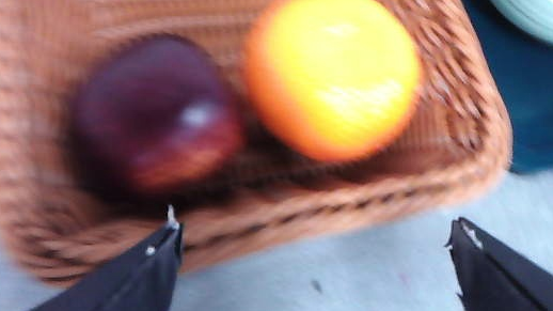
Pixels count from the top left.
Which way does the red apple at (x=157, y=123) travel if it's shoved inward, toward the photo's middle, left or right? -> right
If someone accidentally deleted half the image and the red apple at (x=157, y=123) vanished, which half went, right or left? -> left
